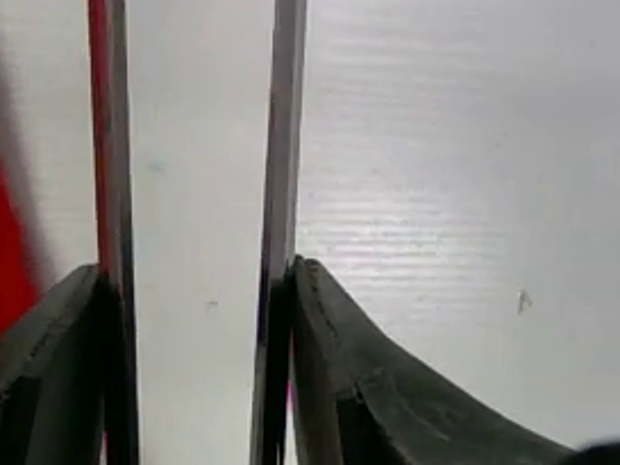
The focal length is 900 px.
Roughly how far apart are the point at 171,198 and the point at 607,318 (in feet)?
0.43

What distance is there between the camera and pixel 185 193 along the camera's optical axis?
25.1 cm

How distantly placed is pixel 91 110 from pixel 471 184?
0.11 meters

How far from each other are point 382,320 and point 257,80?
0.08 meters

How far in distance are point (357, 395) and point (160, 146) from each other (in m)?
0.17

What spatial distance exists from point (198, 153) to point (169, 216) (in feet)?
0.07

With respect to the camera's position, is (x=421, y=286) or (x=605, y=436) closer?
(x=421, y=286)

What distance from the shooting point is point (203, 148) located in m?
0.25

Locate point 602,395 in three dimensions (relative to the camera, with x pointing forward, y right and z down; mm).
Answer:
(281, 87, 48)

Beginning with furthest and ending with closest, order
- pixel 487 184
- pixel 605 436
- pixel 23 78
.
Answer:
pixel 605 436 → pixel 487 184 → pixel 23 78

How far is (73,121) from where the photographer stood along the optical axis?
0.24 meters

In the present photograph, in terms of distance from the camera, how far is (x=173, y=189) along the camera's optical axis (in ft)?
0.82

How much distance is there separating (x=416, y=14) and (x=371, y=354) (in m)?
0.16

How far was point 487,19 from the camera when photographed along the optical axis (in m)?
0.24

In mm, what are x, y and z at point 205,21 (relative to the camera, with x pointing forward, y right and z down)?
(236, -28, -57)

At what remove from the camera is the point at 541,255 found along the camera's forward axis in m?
0.27

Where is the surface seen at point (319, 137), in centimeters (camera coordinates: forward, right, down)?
(24.9, 0.2, -2.7)

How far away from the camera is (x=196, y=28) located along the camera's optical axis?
23.7 centimetres

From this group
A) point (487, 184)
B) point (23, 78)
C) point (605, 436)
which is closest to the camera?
point (23, 78)

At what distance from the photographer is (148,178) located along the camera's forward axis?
248 mm

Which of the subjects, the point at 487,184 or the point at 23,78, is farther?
the point at 487,184

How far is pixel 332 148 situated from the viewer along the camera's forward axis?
250mm
